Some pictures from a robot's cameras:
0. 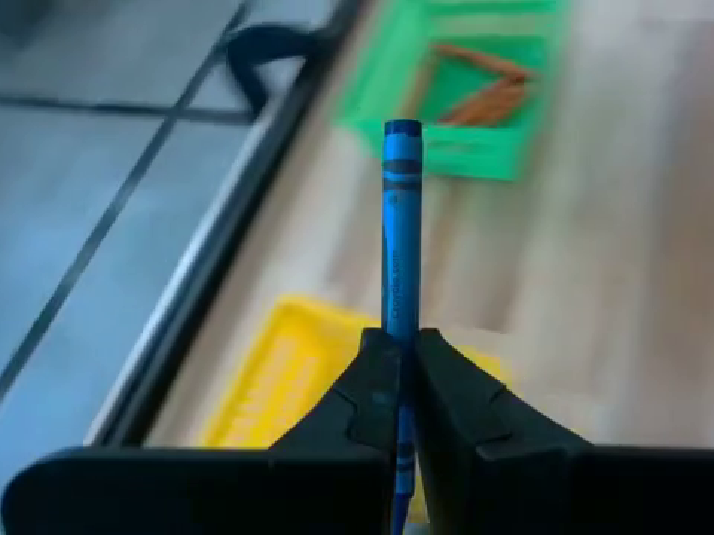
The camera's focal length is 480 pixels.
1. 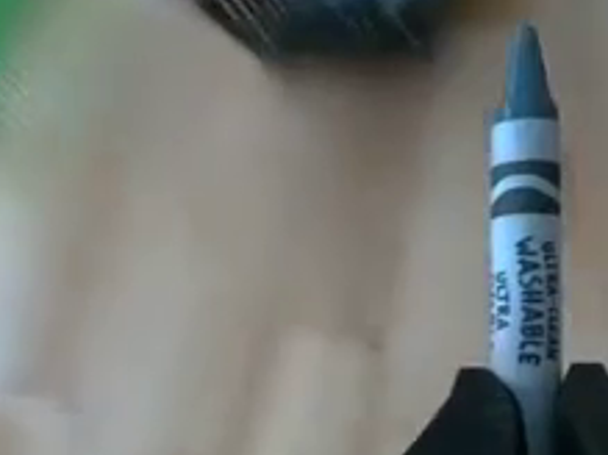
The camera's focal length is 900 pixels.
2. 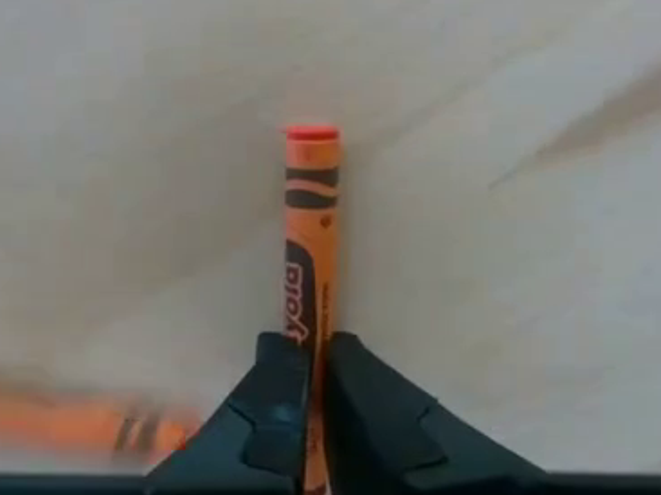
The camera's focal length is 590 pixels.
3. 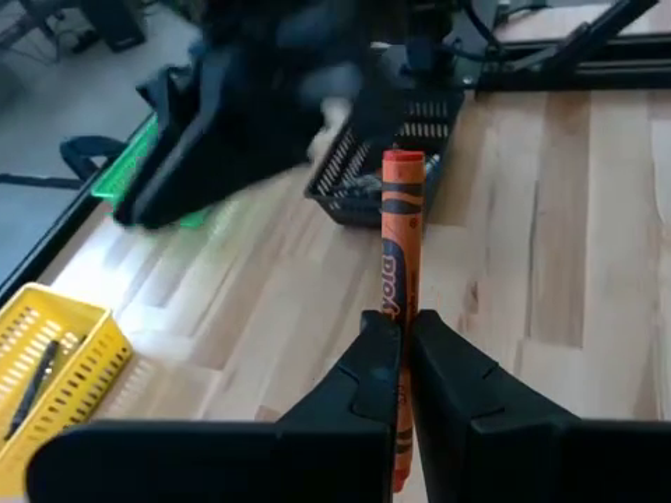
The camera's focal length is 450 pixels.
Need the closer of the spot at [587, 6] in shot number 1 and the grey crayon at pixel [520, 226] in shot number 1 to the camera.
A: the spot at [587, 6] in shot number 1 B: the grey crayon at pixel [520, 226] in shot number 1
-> B
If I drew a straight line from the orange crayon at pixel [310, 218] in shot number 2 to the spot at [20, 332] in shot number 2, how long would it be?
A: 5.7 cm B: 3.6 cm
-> A
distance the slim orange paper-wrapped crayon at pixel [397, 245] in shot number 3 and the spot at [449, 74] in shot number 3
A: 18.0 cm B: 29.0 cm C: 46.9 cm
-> C
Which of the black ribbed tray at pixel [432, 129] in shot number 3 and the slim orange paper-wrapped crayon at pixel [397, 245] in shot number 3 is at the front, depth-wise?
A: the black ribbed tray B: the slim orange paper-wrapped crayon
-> B
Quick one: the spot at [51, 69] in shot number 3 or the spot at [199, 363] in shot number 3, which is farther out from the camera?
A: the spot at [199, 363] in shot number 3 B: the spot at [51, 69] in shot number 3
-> B
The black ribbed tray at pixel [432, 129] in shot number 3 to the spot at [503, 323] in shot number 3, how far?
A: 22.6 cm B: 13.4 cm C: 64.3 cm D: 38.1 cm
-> A
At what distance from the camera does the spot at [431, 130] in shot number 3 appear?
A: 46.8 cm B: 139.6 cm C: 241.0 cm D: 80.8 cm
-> A
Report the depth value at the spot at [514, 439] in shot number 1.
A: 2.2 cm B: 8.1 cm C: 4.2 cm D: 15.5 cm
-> B
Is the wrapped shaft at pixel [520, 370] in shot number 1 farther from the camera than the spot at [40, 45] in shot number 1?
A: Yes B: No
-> B
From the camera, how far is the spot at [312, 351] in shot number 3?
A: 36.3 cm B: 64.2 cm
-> A
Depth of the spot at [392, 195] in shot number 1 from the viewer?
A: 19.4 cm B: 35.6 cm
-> B
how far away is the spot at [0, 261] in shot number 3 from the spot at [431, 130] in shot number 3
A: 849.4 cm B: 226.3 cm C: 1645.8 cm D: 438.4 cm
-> B
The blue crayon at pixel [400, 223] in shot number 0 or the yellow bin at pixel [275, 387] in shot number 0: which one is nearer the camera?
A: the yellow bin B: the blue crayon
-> B
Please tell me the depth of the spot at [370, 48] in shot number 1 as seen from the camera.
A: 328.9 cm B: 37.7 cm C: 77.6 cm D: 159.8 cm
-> B
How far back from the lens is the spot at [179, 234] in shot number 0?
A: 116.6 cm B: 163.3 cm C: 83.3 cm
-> B
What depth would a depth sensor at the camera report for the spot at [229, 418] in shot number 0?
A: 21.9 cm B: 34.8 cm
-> A
